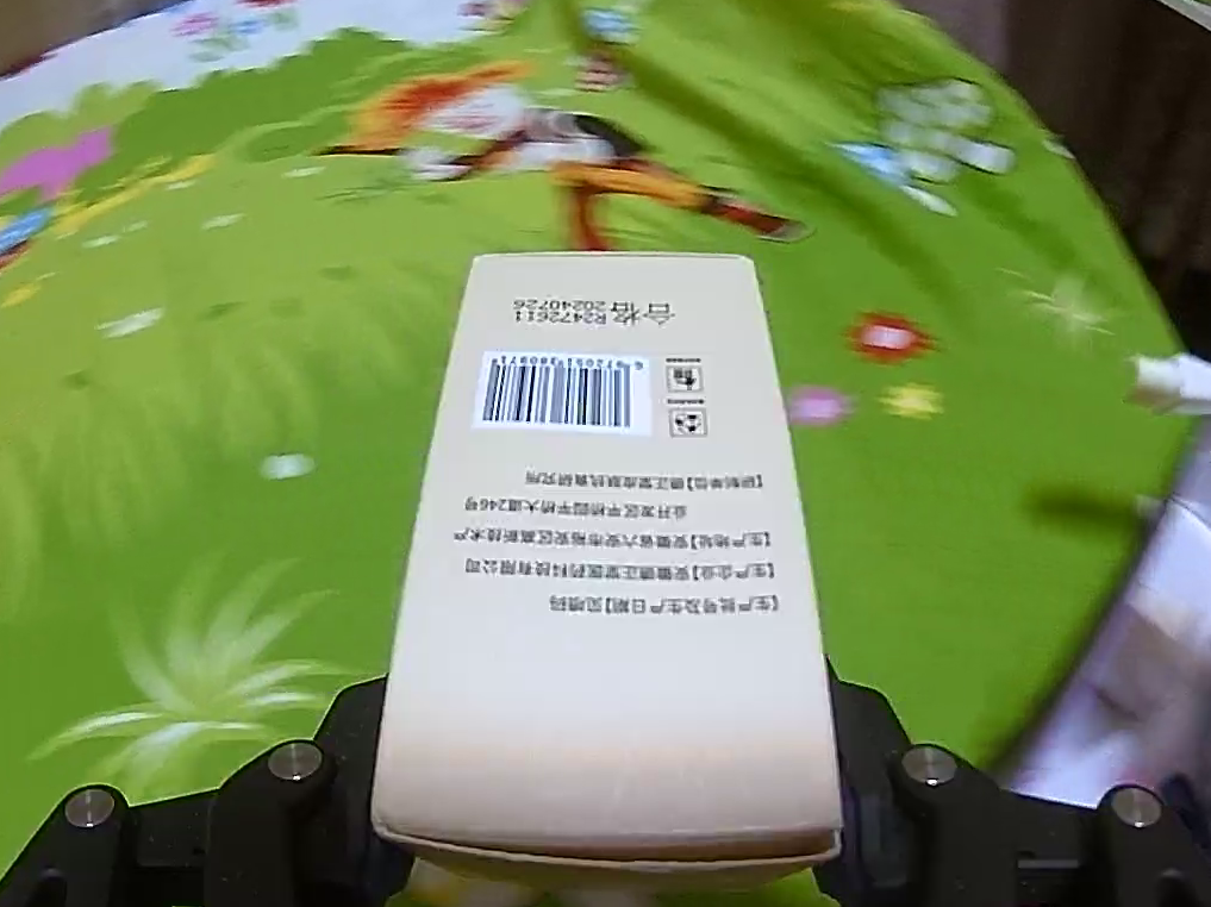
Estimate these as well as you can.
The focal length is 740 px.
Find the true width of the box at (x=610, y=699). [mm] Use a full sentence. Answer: The true width of the box at (x=610, y=699) is 49 millimetres.
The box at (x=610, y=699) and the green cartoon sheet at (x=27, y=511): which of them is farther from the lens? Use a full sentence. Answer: Of the box at (x=610, y=699) and the green cartoon sheet at (x=27, y=511), the more distant from the viewpoint is the green cartoon sheet.
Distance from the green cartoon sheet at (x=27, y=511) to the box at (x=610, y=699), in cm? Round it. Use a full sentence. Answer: In the real scene, the box at (x=610, y=699) and the green cartoon sheet at (x=27, y=511) are separated by 24 centimetres, point to point.
